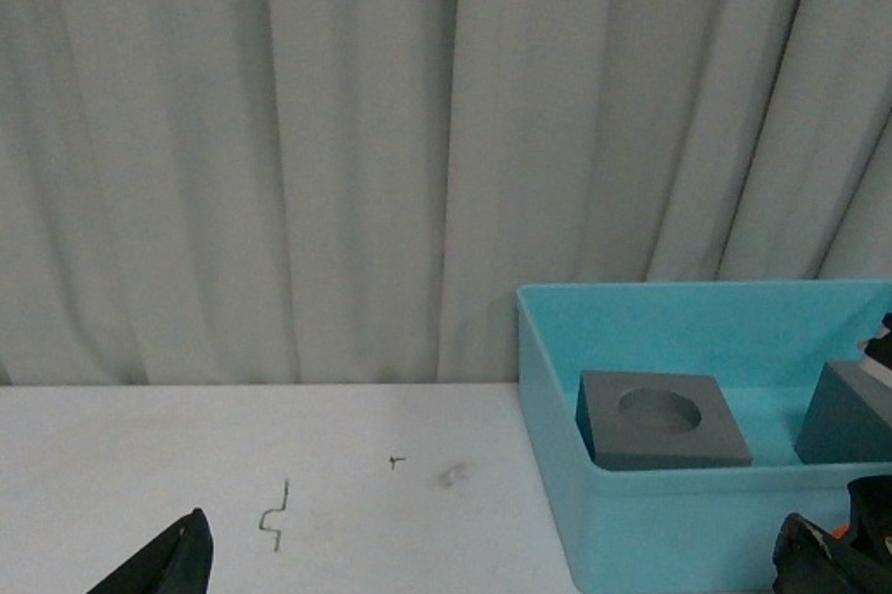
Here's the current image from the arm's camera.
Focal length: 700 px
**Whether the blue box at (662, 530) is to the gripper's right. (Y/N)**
Y

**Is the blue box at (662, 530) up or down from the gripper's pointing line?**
down

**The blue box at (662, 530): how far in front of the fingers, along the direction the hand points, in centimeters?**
approximately 20.6 cm

